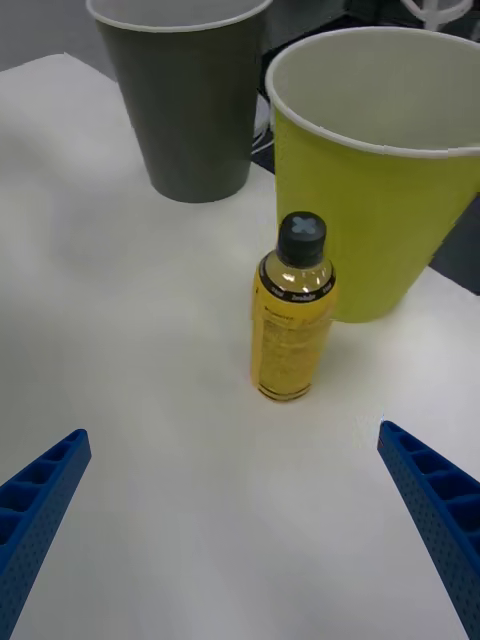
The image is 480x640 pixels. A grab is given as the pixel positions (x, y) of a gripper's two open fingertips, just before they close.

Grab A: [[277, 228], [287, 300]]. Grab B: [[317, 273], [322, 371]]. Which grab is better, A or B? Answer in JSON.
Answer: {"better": "A", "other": "finger_hits_object"}

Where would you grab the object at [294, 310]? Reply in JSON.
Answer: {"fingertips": [[261, 252], [337, 261]]}

